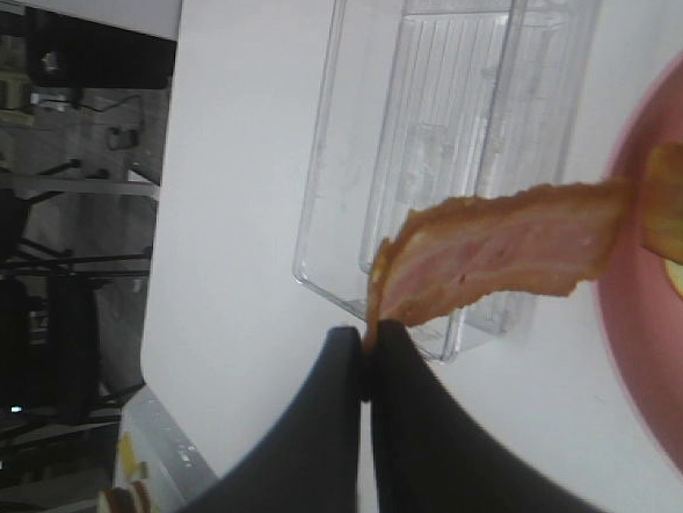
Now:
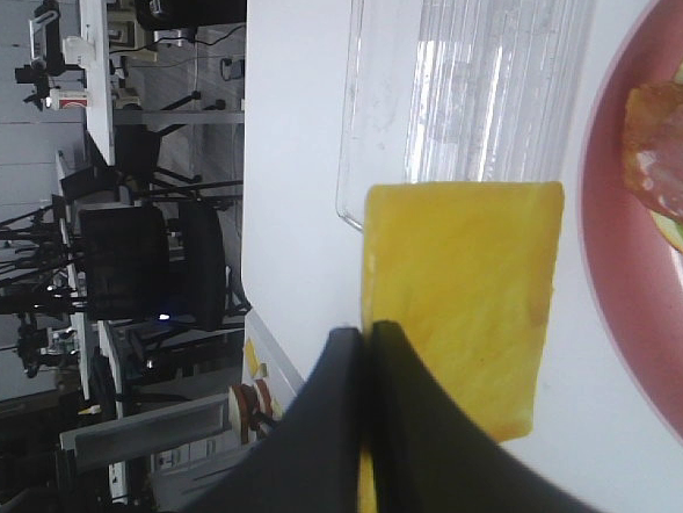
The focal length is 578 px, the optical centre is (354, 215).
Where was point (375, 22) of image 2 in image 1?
[335, 84]
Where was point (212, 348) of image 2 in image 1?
[71, 447]
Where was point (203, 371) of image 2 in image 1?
[57, 475]
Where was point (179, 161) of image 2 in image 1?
[47, 233]
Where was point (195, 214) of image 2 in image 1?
[67, 290]
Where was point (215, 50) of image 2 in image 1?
[102, 118]
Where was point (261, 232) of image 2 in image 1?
[173, 305]
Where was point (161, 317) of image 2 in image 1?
[13, 409]
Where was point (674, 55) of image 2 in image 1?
out of view
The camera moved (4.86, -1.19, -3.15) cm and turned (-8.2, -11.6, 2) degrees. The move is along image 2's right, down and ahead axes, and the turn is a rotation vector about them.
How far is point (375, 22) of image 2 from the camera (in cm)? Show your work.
Same point in image 1: (335, 84)
Lens distortion: small
Corrected for the turn = (335, 84) rotated by (8.2, 11.6, -2) degrees = (449, -11)
Disparity in x = 449 − 375 = 74 px
Pixels from centre = 449 − 354 = 95 px
Depth = (focal length × move right − pixels from centre × move ahead) ÷ disparity = (578 × 4.86 − 95 × (-3.15)) ÷ 74 = (2809.08 − (-299.25)) ÷ 74 = 3108.33 ÷ 74 = 42.0 cm
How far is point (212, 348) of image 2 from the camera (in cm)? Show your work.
Same point in image 1: (71, 447)
Lens distortion: small
Corrected for the turn = (71, 447) rotated by (8.2, 11.6, -2) degrees = (219, 350)
Disparity in x = 219 − 212 = 7 px, too small to triangulate
Estimated depth ≈ 249.7 cm
